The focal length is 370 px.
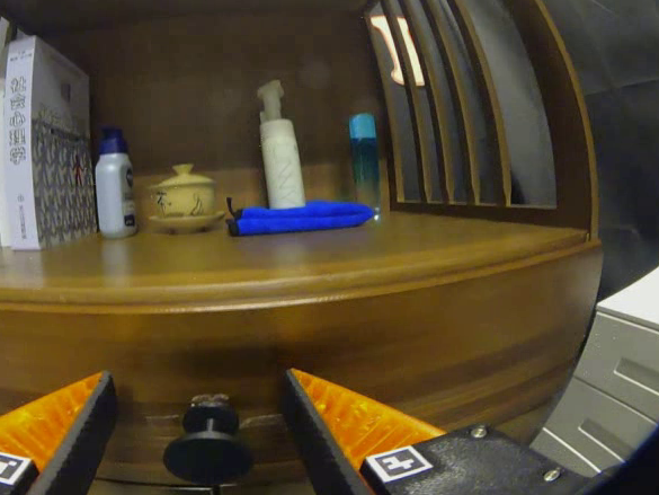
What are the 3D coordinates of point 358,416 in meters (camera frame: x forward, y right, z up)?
(0.116, 0.015, -0.066)

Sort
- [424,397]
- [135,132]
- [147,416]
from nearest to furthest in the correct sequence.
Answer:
[147,416], [424,397], [135,132]

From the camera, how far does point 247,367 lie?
0.16 meters

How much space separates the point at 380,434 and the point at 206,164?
465 millimetres

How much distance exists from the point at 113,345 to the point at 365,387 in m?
0.13

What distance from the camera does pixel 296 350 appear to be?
166 millimetres

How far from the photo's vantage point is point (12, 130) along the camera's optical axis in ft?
0.74

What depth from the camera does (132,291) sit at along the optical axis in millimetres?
148

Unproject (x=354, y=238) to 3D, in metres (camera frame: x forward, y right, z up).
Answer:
(0.294, 0.020, 0.008)

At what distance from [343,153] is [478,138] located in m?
0.24

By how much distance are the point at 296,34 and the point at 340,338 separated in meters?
0.53

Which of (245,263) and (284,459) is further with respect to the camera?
(245,263)

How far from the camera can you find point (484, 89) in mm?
311

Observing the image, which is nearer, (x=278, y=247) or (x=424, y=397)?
(x=424, y=397)

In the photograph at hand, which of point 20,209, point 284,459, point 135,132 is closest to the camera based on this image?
point 284,459

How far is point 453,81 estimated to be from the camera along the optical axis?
1.154 feet

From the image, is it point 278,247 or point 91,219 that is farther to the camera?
point 91,219

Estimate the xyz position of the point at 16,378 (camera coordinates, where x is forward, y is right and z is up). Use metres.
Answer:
(0.127, -0.150, -0.085)

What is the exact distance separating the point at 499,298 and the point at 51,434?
22.5 centimetres

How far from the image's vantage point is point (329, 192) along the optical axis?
540 millimetres

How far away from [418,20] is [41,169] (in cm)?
48.3

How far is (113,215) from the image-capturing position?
0.33m

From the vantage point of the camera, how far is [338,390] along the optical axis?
137 millimetres
